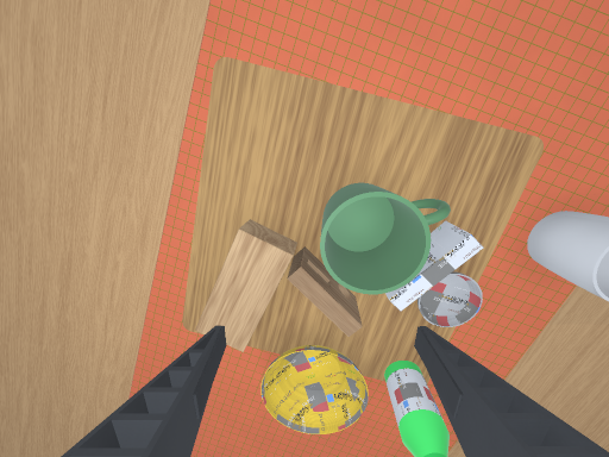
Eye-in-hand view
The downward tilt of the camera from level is 74°.
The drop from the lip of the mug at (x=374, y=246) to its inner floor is 94 millimetres.
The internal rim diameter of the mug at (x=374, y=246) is 88 millimetres.
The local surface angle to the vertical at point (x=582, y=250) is 1°.
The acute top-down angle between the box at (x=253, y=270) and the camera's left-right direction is 64°.
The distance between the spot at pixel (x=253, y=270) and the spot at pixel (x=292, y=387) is 215 millimetres.
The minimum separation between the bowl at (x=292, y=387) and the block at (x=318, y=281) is 43 millimetres.
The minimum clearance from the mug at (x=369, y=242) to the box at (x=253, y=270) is 38 millimetres.
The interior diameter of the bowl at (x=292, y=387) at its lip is 142 millimetres.
